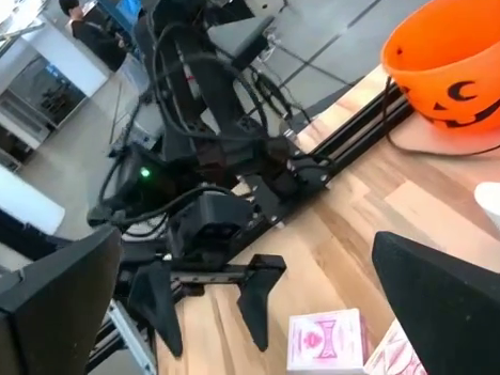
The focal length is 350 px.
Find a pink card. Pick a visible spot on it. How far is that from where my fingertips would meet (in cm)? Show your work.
Where the fingertips would meet: at (250, 243), depth ≈ 10.9 cm
Pink card: at (326, 349), depth ≈ 39.8 cm
Forward = object depth - fingertip depth = 39.8 - 10.9 = 28.9 cm
Right of the fingertips ≈ 11.6 cm
Down from the fingertips ≈ 17.3 cm
Total distance = √(forward² + right² + down²) = √(28.9² + 11.6² + 17.3²) = 35.6 cm
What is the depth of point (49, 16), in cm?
495.3
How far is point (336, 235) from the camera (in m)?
0.517
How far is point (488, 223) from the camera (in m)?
0.388
